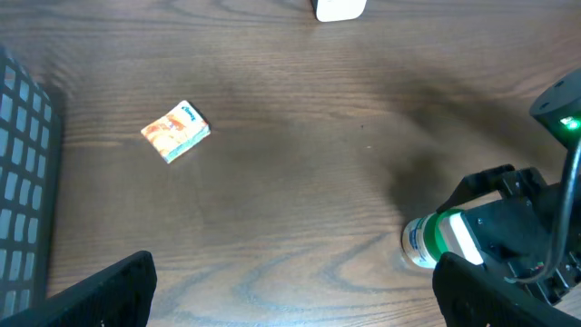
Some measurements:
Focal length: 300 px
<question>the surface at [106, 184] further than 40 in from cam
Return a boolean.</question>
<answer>false</answer>
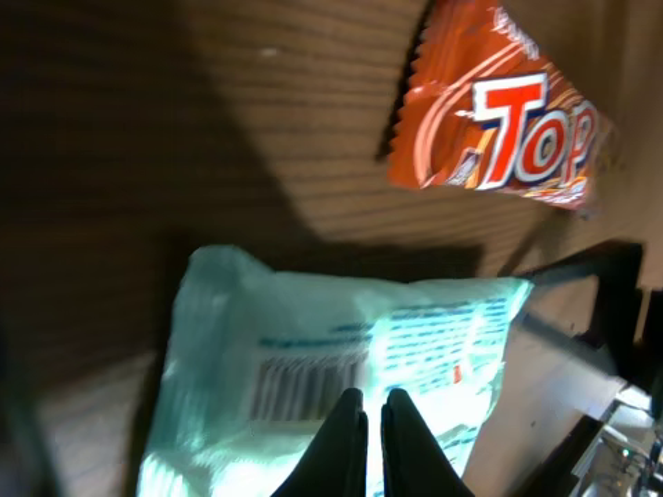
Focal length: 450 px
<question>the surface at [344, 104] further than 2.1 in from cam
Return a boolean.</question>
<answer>true</answer>
